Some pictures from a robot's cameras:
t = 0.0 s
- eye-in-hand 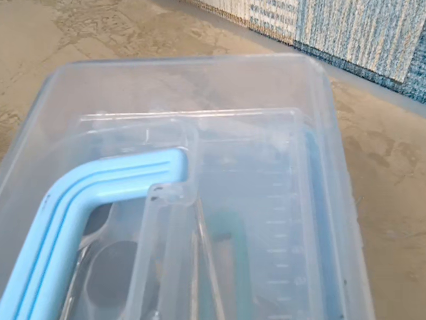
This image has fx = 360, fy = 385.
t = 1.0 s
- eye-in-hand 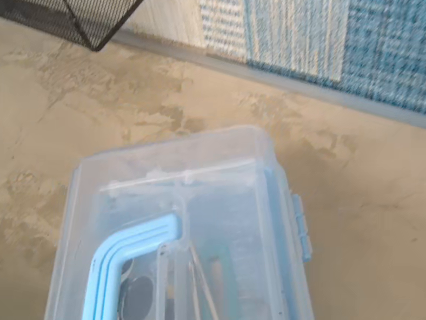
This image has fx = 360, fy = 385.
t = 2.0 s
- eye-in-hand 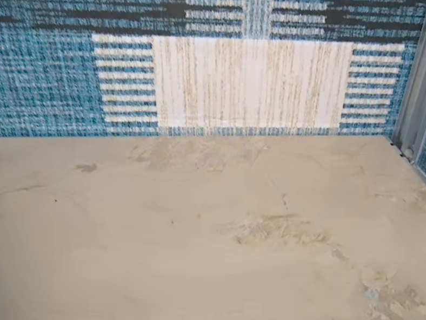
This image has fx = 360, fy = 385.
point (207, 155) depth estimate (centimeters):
43.4
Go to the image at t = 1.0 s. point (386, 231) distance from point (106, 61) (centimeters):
43.1
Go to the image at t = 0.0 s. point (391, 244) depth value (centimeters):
24.3
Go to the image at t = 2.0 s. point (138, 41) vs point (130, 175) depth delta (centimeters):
6.8
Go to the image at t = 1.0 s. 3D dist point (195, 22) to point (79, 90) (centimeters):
17.9
